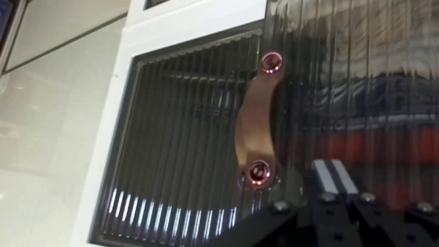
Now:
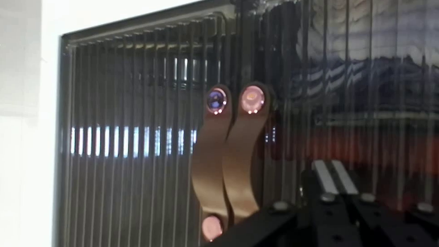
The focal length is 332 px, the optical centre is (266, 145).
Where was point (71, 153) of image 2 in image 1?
[127, 146]
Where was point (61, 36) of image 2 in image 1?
[133, 57]
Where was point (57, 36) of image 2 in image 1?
[130, 57]
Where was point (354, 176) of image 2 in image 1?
on the gripper
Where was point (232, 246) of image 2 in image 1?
on the gripper
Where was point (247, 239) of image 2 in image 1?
on the gripper
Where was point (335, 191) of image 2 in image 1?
on the gripper
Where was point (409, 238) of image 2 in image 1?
on the gripper
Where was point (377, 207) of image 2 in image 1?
on the gripper
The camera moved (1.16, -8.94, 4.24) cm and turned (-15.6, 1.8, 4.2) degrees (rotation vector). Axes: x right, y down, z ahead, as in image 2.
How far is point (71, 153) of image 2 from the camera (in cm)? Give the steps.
In image 1: (127, 146)
Lens distortion: small
With the camera's turn undone = (127, 146) rotated by (15.6, -1.8, -4.2) degrees = (107, 64)
Parallax in y = 64 - 153 = -89 px
Pixels from centre = 64 - 145 = -81 px
Depth = (focal length · move down - pixels from centre · move ahead) / parallax = (332 · (-8.94) - (-81) · 4.24) / (-89) = (-2968.08 - (-343.44)) / (-89) = -2624.64 / (-89) = 29.5 cm
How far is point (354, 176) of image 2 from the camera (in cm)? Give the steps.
In image 1: it moves with the camera, so can't triangulate
Depth by eye ≈ 15.2 cm
